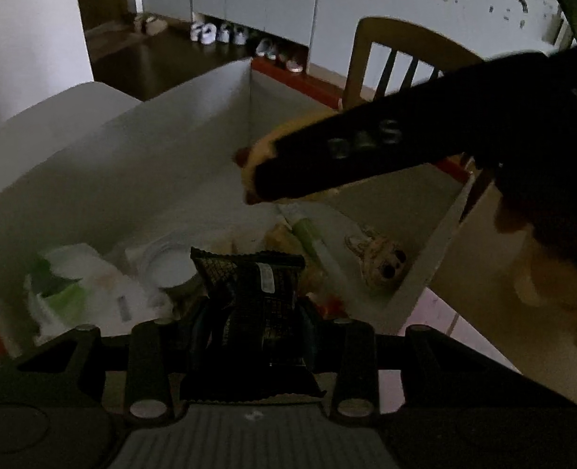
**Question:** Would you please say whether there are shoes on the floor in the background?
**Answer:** Yes, there are

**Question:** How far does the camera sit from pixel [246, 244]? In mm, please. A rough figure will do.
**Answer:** Pixel [246, 244] sits about 284 millimetres away.

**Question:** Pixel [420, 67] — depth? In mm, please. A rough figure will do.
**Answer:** Roughly 1439 millimetres from the viewpoint.

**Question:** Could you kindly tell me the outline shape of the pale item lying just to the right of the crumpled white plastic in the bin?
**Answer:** Round

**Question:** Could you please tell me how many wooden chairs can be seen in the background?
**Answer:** One

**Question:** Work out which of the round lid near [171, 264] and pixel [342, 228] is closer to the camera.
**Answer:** The round lid near [171, 264] is closer.

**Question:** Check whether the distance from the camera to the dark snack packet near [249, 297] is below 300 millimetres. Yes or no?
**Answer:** Yes

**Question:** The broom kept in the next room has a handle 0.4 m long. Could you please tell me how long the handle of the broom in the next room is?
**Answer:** 0.4 m

